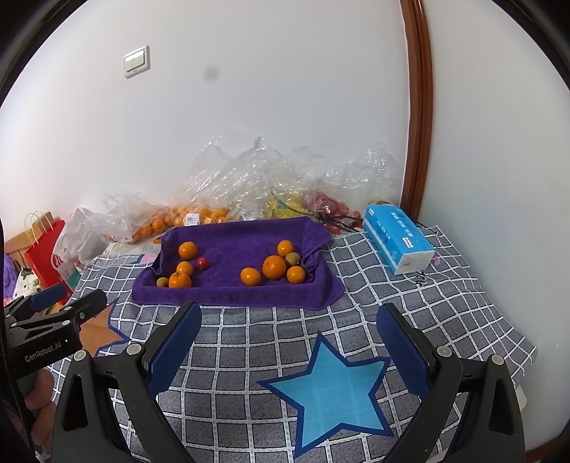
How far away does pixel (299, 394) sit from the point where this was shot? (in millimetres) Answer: approx. 218 millimeters
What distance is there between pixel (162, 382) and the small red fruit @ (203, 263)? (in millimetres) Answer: approx. 366 millimeters
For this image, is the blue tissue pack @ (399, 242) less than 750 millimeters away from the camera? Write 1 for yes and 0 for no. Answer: 1
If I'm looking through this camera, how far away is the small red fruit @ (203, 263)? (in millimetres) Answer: approx. 406 millimeters
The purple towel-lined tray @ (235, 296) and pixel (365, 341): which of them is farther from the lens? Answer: the purple towel-lined tray @ (235, 296)
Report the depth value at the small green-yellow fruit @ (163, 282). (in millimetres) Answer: approx. 362 millimeters
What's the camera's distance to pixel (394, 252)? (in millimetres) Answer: approx. 364 millimeters
